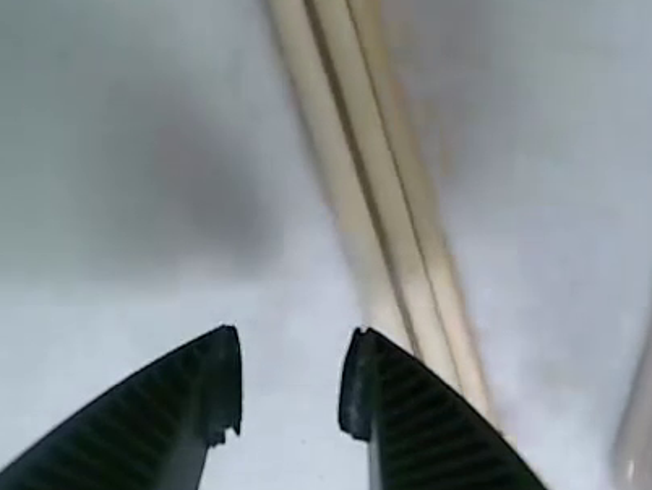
Which is nearest the camera out of the spot at (484, 471) and the spot at (287, 211)? The spot at (484, 471).
Which one is closer to the lens, the spot at (529, 167) or the spot at (248, 88), in this image? The spot at (248, 88).
Estimate the camera's range to the spot at (516, 140). 15.7 cm.
Can you measure the spot at (223, 489) to the spot at (287, 211)? 6.2 cm.
